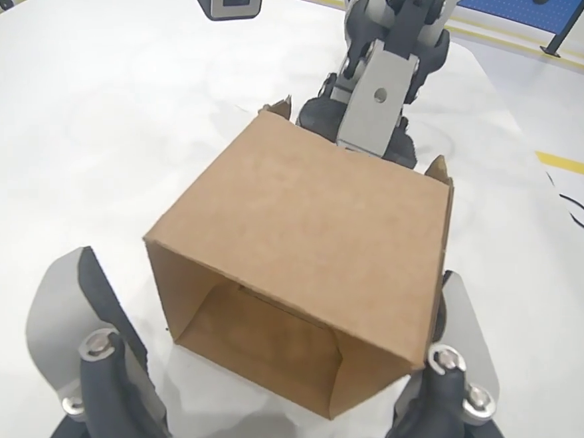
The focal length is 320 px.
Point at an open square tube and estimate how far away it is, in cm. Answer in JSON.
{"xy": [302, 234], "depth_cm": 9.4}
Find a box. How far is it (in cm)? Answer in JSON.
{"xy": [321, 212], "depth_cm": 9.9}
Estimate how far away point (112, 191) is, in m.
0.199
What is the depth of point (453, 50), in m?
0.462
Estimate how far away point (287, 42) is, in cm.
37.1
